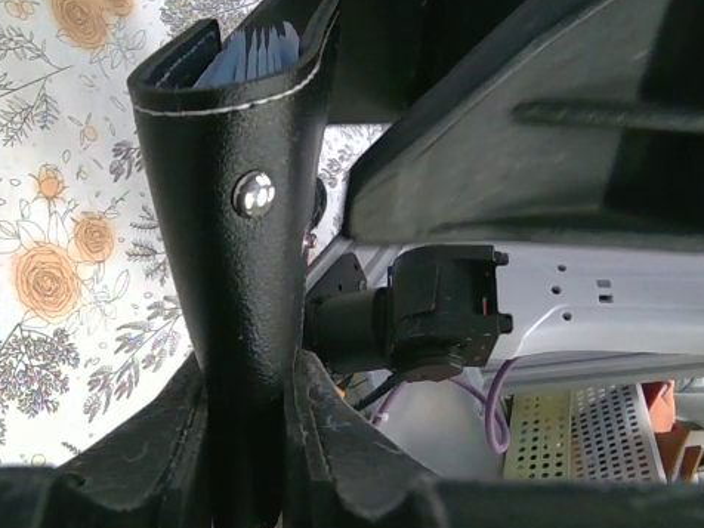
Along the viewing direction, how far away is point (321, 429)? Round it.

about 9 cm

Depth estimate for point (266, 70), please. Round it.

about 10 cm

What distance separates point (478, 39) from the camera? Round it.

about 19 cm

